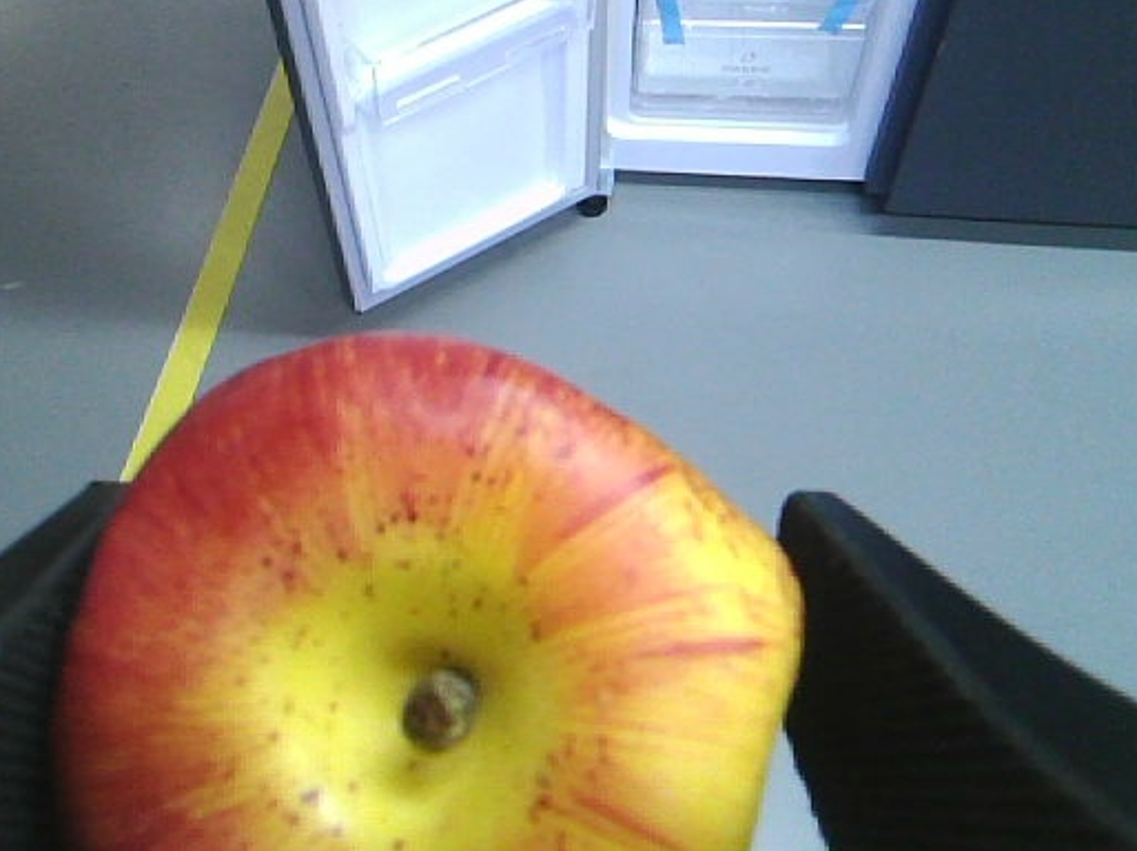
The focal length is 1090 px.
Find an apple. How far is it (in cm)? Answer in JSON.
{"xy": [413, 606], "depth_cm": 9.4}
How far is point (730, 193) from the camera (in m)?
1.55
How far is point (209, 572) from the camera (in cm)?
9.4
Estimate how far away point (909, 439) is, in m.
1.29
